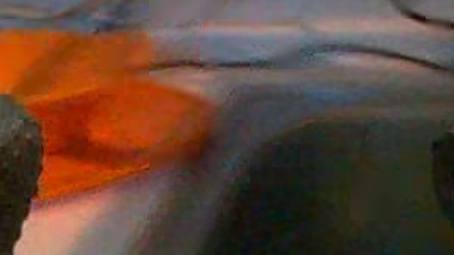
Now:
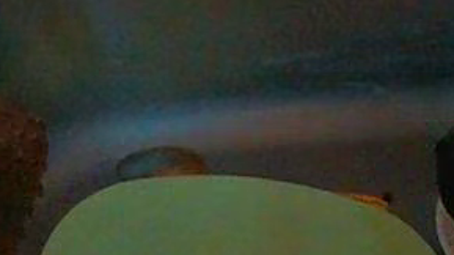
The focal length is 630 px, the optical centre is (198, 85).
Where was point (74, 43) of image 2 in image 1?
[368, 200]
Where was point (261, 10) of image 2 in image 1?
out of view
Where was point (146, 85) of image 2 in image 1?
[423, 248]
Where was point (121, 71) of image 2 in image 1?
[403, 231]
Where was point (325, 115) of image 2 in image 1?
out of view
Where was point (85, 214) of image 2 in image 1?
out of view
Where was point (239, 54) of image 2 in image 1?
out of view
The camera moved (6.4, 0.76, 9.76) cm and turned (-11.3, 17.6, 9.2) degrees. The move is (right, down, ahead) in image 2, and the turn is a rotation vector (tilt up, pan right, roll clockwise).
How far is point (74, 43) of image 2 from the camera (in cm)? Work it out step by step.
Same point in image 1: (368, 200)
Lens distortion: small
With the camera's turn undone = (368, 200) rotated by (11.3, -17.6, -9.2) degrees = (175, 60)
Shift in x = 175 - 74 = 101 px
Pixels from centre = 175 - 198 = -23 px
Depth = (focal length * move right - pixels from centre * move ahead) / shift = (630 * 6.4 - (-23) * 9.76) / 101 = (4032 - (-224.48)) / 101 = 4256.48 / 101 = 42.1 cm
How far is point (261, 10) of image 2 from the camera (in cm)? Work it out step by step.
Same point in image 1: out of view, so can't triangulate
Estimated depth ~ 42.2 cm
